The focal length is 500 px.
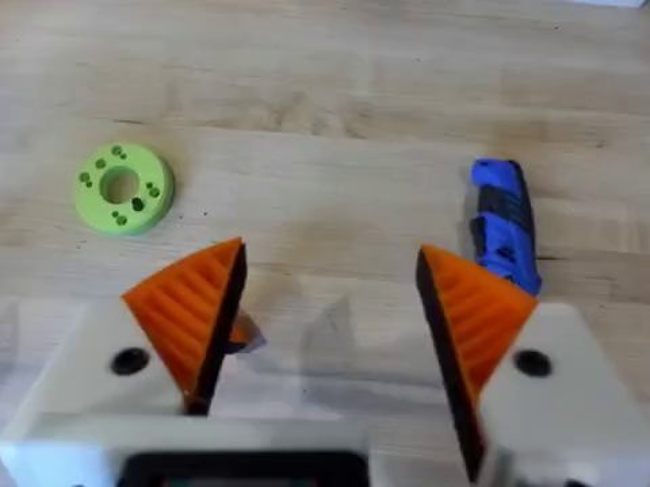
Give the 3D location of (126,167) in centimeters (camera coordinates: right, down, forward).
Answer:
(-18.8, -7.3, 46.7)

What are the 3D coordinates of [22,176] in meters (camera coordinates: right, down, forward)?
(-0.300, -0.067, 0.487)

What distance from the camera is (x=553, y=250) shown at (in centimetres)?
46.0

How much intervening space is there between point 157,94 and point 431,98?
0.278 meters

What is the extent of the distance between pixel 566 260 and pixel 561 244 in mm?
16

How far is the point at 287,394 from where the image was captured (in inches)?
17.19

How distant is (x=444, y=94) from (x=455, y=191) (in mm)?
103

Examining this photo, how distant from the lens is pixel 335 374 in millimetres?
439

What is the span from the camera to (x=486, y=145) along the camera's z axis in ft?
1.588

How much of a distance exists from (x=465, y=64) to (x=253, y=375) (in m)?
0.369

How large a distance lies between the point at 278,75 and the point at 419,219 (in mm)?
207

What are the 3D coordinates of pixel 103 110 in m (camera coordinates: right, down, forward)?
(-0.226, -0.136, 0.501)

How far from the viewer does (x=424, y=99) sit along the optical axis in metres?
0.496

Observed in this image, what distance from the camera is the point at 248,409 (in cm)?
43.5

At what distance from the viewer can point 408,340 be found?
44.5 centimetres

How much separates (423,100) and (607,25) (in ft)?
0.691

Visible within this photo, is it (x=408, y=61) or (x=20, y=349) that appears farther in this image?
(x=408, y=61)

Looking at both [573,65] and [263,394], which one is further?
[573,65]

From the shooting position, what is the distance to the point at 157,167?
0.464 meters

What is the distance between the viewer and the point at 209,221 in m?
0.473

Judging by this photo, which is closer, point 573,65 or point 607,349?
point 607,349
